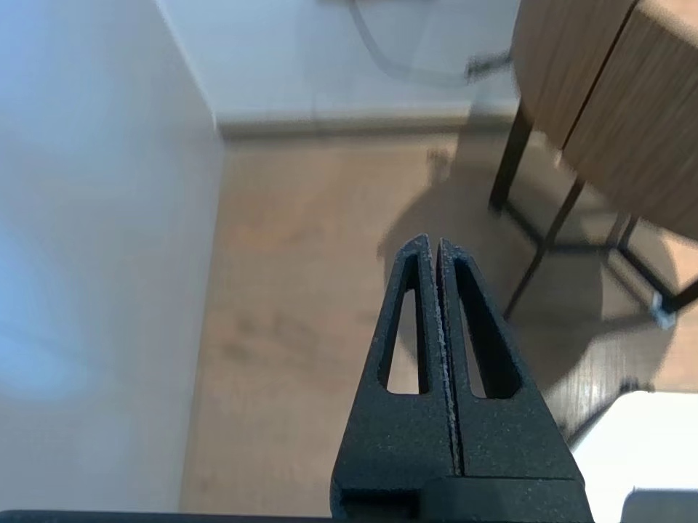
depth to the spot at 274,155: 967 mm
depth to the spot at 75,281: 511 mm
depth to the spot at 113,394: 564 mm
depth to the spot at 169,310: 713 mm
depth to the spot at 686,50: 249 mm
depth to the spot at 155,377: 660 mm
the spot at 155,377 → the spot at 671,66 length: 658 mm
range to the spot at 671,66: 262 mm
